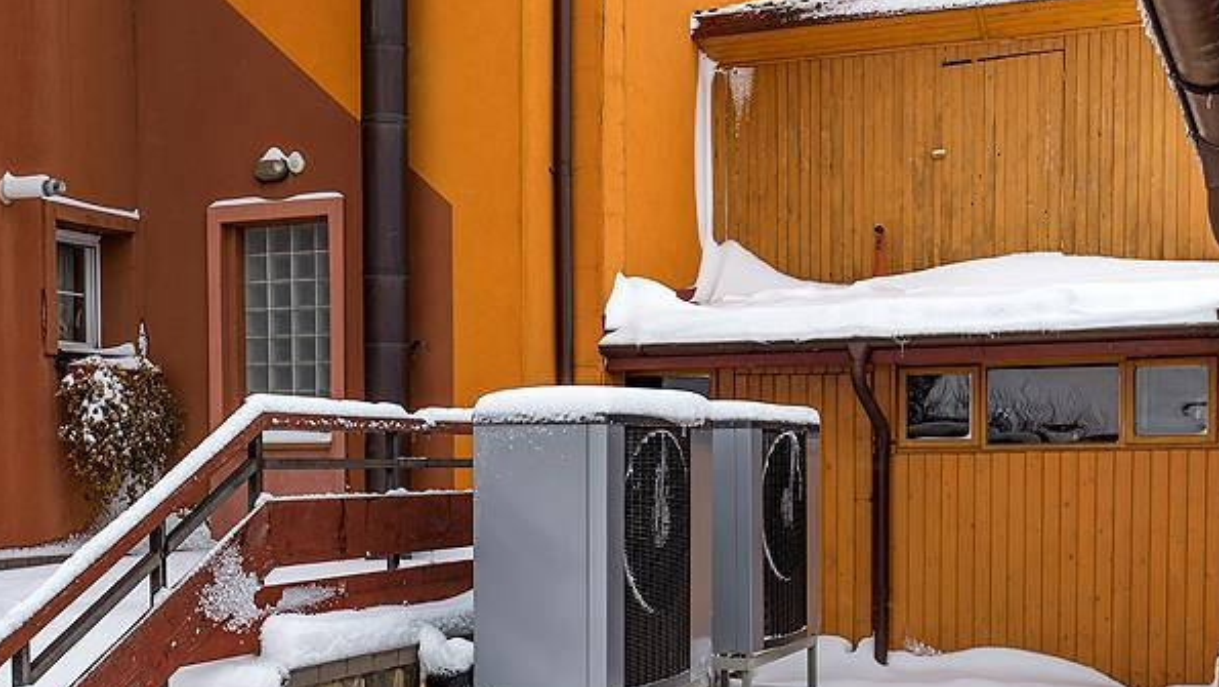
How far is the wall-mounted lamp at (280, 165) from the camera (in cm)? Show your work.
Edge pixels: (253, 178), (305, 156)
Real size ≈ 35.3 cm
Apparent size = sqrt((305 - 253)^2 + (178 - 156)^2) = 56 px
Focal length ≈ 1490 px
Distance = focal length * real size / apparent size = 1490 * 35.3 / 56 = 939.2 cm
